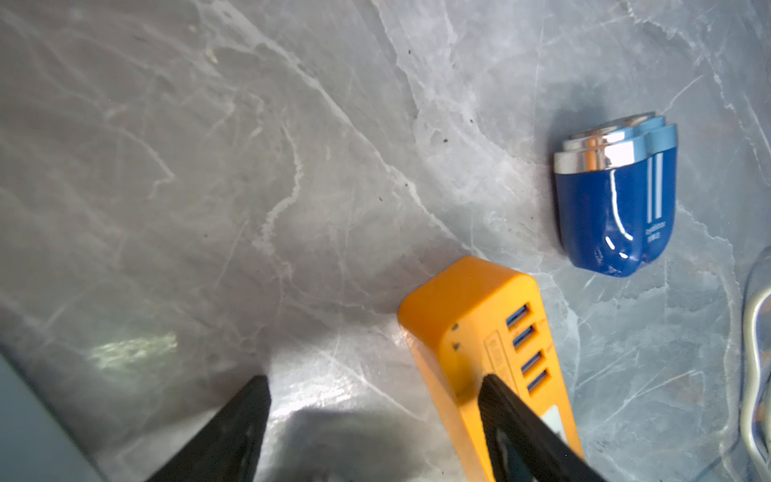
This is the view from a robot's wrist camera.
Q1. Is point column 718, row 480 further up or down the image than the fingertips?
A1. Down

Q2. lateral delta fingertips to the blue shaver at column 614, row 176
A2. Right: 103 millimetres

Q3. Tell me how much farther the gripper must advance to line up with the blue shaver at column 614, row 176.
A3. 53 millimetres

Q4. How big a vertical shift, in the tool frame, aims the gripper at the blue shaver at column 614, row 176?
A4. Up: 57 millimetres

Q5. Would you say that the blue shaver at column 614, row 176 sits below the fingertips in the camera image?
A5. No

